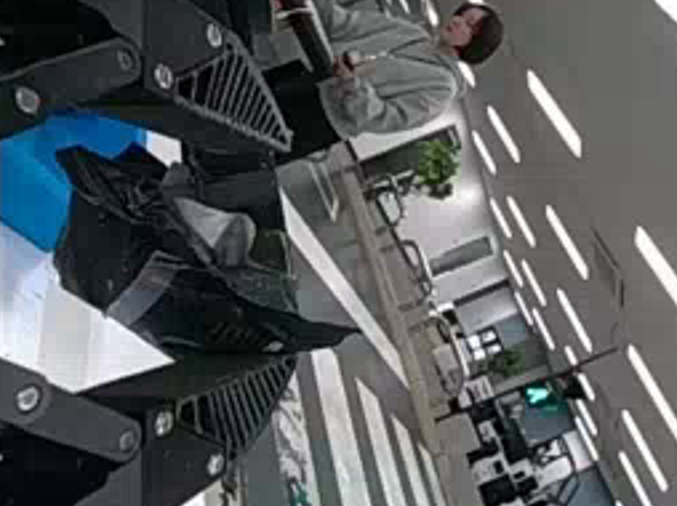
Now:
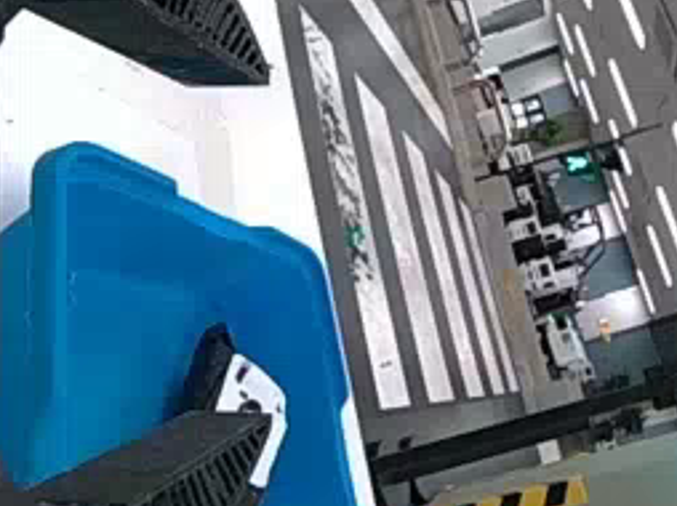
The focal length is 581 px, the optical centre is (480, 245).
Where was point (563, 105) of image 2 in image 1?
[519, 334]
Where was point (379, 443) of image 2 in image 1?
out of view
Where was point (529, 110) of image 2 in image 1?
[485, 342]
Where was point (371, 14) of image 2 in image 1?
[326, 266]
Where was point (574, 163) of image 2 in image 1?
[535, 395]
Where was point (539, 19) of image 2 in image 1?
[488, 257]
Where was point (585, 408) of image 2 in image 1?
out of view
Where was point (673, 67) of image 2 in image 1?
[617, 295]
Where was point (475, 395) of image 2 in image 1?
out of view
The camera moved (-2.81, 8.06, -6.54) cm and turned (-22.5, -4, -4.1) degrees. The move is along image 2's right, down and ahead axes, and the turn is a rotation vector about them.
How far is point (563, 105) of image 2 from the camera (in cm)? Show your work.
In image 1: (519, 334)
Lens distortion: small
Corrected for the turn = (519, 334) rotated by (22.5, 4, 4.1) degrees = (563, 107)
Parallax in y = 107 − 105 = 2 px, too small to triangulate
Depth by eye ≈ 824.7 cm
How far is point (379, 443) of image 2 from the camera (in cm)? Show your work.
In image 1: out of view, so can't triangulate
Depth by eye ≈ 248.9 cm
